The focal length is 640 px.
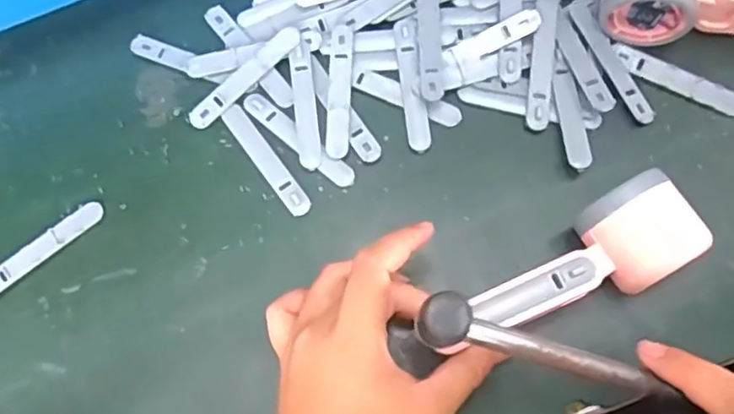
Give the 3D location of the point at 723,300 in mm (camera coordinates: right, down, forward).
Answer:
(216, 56, 388)

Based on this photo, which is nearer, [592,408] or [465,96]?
[592,408]

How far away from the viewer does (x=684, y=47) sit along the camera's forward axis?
16.92 inches

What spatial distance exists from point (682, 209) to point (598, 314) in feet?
0.26

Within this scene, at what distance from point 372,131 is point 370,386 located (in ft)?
0.59

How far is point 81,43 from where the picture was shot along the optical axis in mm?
466

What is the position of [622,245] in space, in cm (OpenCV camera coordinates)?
(14.0, 2.1, 35.3)

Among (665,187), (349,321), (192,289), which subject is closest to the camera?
(349,321)

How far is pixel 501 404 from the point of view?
369mm

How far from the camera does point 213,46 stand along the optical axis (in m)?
0.45

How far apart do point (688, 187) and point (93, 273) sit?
38.8 centimetres

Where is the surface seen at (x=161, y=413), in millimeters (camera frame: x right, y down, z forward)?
(-126, 126, 392)

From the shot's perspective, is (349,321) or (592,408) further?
(592,408)

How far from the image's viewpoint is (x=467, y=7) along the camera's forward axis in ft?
1.48

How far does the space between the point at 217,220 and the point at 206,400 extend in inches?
4.48

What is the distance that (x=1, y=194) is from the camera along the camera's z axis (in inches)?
17.07

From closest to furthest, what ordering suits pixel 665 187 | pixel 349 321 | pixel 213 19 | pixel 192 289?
1. pixel 349 321
2. pixel 665 187
3. pixel 192 289
4. pixel 213 19

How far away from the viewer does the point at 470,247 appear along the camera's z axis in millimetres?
411

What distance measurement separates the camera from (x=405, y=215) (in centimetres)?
41.9

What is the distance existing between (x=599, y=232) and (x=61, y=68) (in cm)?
38.3

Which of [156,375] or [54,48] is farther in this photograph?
[54,48]

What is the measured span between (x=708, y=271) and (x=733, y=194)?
5.6 cm

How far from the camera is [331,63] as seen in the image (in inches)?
17.42
